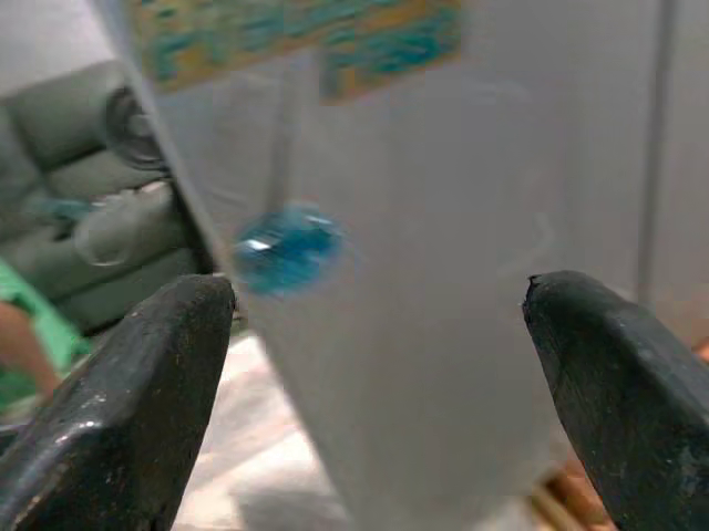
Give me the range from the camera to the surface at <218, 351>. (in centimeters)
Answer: 9.1 centimeters
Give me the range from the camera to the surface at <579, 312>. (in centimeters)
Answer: 7.9 centimeters
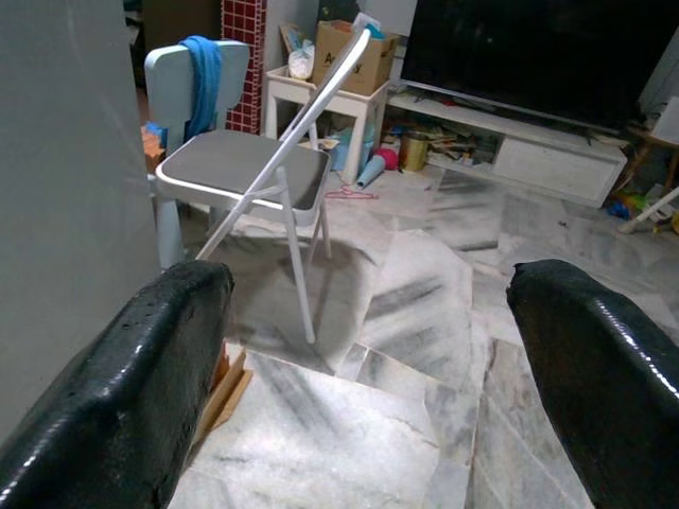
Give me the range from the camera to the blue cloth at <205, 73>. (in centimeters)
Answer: 107.0 centimeters
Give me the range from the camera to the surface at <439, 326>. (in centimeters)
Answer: 126.6 centimeters
